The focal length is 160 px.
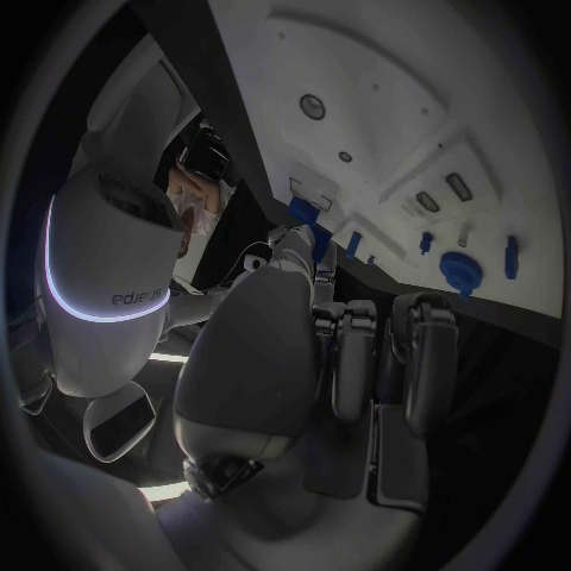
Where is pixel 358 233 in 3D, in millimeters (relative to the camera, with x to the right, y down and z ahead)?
(117, -69, 245)

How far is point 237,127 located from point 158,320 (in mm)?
313

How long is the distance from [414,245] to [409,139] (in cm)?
15.4

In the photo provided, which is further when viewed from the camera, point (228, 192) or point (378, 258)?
point (228, 192)

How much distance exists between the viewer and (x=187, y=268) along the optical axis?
52.76 inches

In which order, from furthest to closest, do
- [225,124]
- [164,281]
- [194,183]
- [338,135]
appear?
[194,183] → [164,281] → [225,124] → [338,135]

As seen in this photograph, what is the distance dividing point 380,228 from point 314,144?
5.77 inches

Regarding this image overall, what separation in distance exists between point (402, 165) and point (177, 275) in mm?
1641

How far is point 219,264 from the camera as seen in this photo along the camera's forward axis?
54.76 inches

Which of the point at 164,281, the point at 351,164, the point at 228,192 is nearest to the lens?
the point at 351,164

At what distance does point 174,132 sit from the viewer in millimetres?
237

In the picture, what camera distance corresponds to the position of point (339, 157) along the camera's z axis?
13.2 centimetres

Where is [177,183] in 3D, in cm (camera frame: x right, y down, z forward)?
(-71.9, -53.2, 81.6)

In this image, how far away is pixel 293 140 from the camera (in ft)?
0.468

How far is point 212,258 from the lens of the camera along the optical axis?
1394 mm

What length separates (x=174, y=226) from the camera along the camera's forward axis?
260 millimetres

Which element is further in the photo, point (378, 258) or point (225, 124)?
point (378, 258)

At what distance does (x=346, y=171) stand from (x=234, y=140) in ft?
0.634

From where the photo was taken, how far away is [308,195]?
226mm

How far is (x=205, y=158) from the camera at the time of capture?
87.3 centimetres

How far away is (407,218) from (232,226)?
4.633 ft

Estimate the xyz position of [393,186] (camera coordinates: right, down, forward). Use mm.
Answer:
(104, -79, 126)

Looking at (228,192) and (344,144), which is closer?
(344,144)
